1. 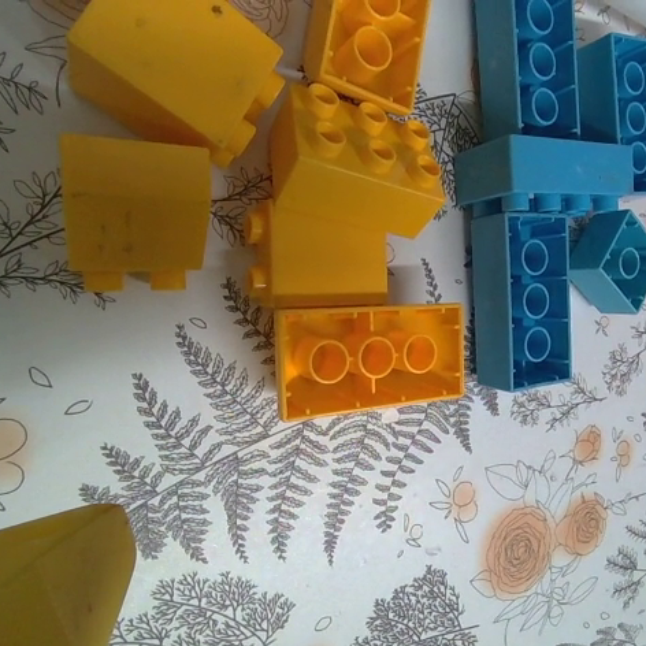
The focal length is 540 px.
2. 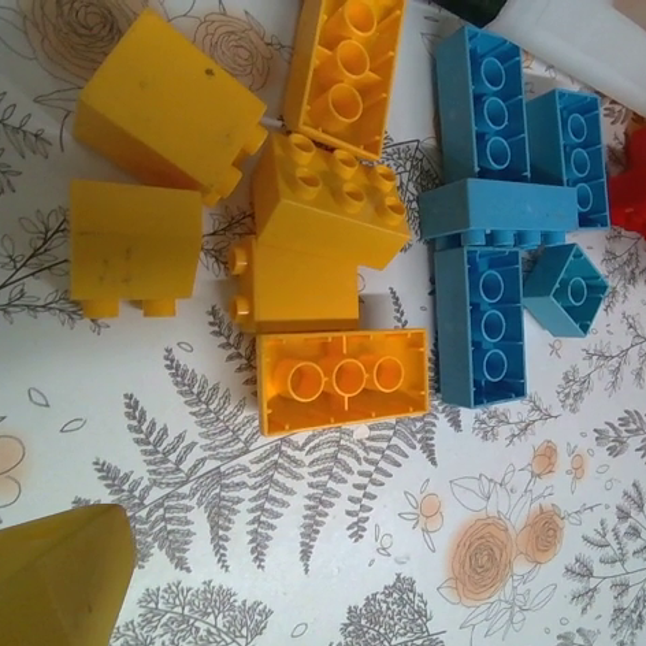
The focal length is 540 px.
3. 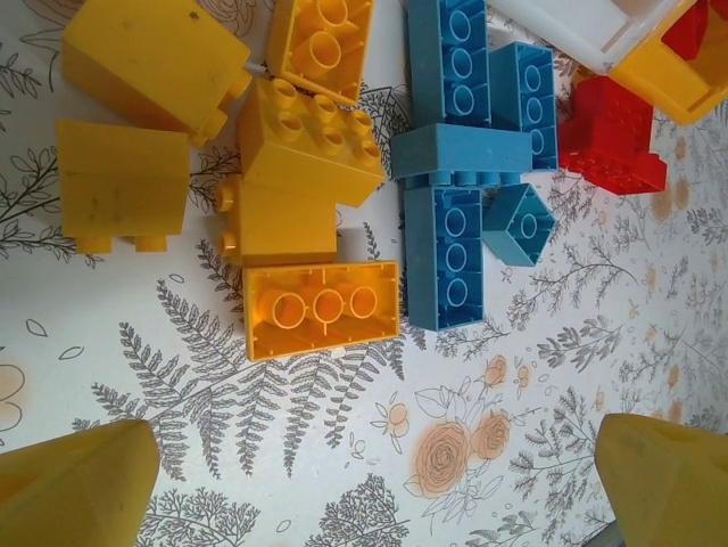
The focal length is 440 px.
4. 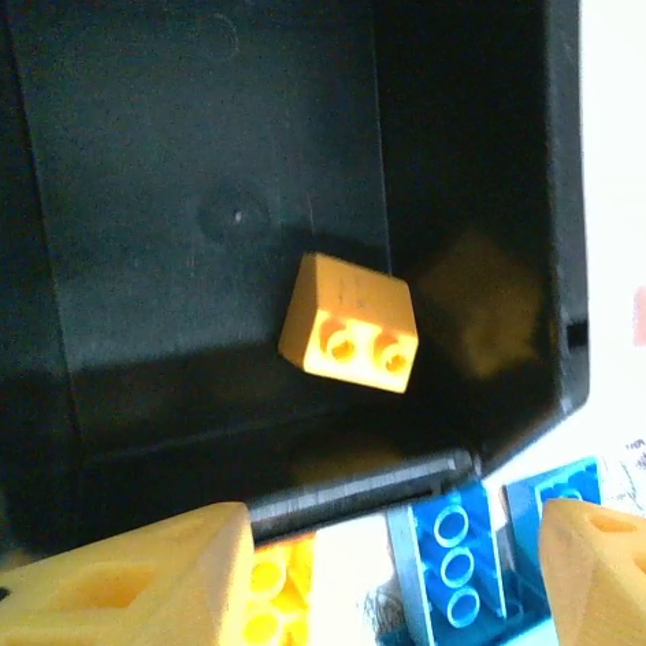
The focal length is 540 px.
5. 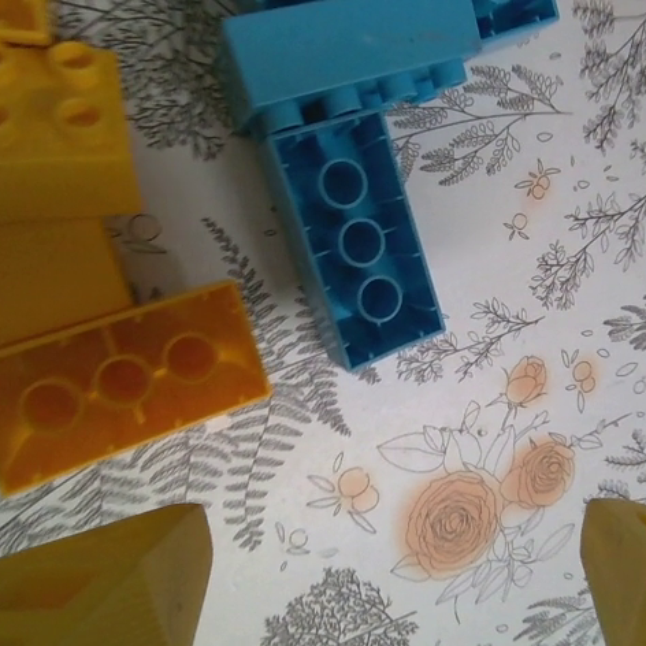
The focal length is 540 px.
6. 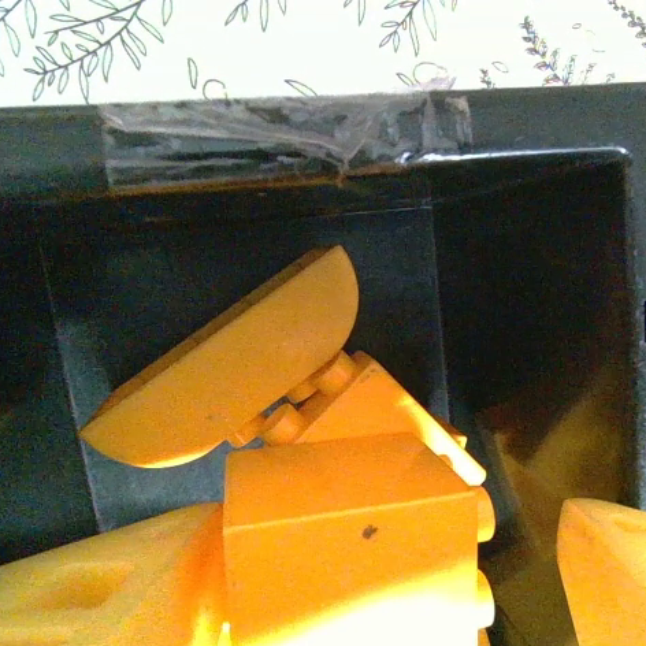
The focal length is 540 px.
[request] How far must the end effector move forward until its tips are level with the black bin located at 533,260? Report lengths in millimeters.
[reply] 34
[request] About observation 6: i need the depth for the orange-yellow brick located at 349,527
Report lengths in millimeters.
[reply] 82
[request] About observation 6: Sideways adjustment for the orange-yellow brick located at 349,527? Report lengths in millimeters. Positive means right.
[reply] -7
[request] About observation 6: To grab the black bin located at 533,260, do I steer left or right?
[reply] right
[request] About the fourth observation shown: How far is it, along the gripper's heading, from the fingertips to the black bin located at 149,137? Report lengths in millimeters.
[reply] 81
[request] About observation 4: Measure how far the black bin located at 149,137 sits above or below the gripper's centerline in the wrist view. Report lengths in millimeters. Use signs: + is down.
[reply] -56
